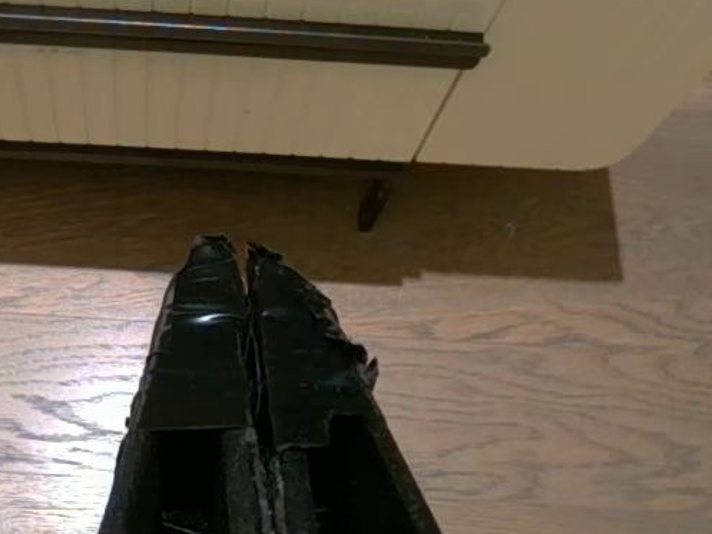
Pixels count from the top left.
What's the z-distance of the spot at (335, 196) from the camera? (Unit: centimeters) 80.8 cm
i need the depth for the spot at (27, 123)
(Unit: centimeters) 61.0 cm
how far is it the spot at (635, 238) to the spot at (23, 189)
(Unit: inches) 20.6 in
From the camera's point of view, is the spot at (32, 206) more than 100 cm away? No
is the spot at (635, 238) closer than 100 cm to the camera Yes
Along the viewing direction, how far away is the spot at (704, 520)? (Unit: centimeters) 76.3 cm
